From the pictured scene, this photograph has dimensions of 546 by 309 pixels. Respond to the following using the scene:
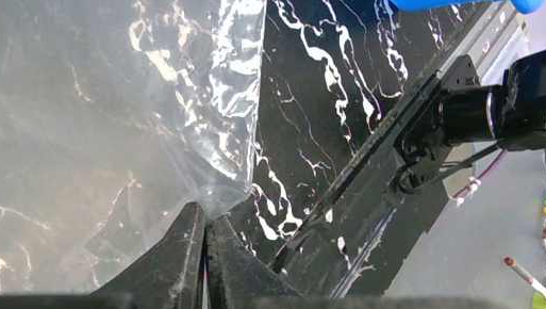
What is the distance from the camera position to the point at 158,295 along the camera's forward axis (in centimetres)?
7.5

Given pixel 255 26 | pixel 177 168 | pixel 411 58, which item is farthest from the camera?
pixel 411 58

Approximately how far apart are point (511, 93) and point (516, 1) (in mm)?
97

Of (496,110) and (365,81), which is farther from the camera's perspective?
(496,110)

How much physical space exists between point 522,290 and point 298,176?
0.49 m

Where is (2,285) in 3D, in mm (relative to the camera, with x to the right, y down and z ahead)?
(-151, 73, 239)

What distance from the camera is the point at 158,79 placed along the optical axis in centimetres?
31.5

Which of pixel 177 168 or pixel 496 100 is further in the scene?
pixel 496 100

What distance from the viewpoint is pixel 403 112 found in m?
0.53

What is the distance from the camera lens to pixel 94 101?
11.09 inches

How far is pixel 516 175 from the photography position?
0.72 meters

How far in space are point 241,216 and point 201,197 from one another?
1.59 inches

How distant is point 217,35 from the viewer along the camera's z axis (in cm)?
35.3

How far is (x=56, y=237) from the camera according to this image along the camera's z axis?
261 mm

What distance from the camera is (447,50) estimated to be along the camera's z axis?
600 mm

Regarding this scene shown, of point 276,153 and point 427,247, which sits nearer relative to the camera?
point 276,153

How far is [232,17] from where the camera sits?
36.4 centimetres

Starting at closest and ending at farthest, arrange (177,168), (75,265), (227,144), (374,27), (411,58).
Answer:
(75,265)
(177,168)
(227,144)
(374,27)
(411,58)

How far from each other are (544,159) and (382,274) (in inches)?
18.15

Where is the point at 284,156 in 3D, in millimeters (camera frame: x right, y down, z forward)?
(8, 1, 396)

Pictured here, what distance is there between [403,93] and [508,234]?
30.5cm

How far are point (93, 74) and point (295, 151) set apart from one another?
188 millimetres

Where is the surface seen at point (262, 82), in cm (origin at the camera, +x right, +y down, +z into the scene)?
(-1.0, -5.9, 38.3)
